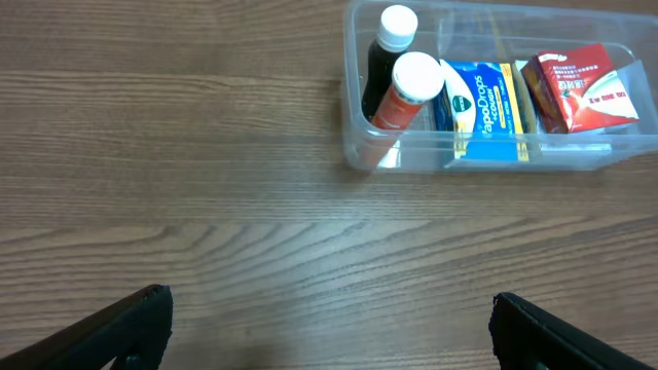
Operator: The container at 469,31: still ahead of the fingertips after they advance 60 centimeters in the direction they face?
Robot: No.
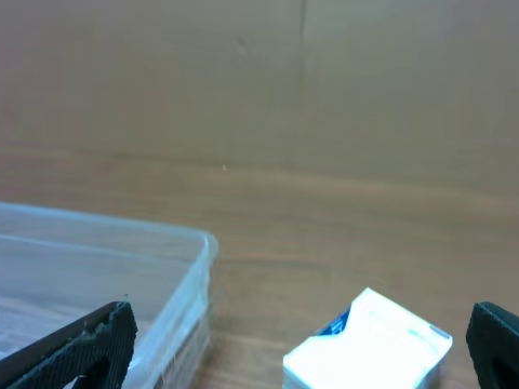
Operator: The container at 48,263: still ahead of the fingertips after they advance 40 centimeters in the direction they face?
Robot: No.
